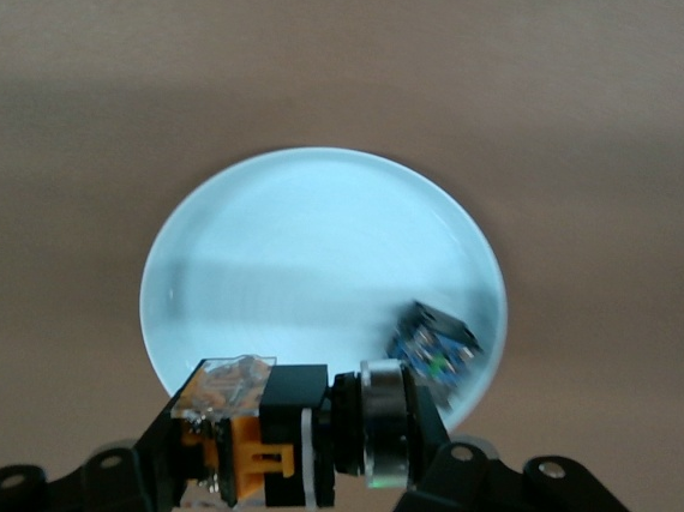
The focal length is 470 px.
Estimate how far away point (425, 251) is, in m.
0.239
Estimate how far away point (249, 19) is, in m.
0.210
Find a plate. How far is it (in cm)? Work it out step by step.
Position in the image: (297, 257)
Edges: (148, 258), (505, 301)
Apparent size = sqrt((505 - 148)^2 + (301 - 258)^2) = 360 px
Real size ≈ 17.7 cm
Depth = focal length * real size / apparent size = 470 * 17.7 / 360 = 23.1 cm
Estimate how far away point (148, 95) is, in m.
0.221
